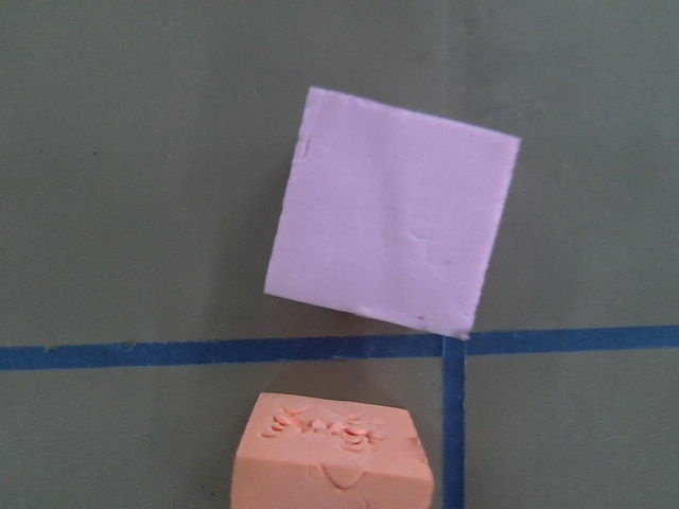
The distance from the camera to the spot at <399, 442> is 6.4 inches.
Out of the pink block at <390, 228> and the spot at <286, 75>, closest to the camera is the pink block at <390, 228>.
As the crow flies, the pink block at <390, 228> to the spot at <149, 399> is 5.1 inches.
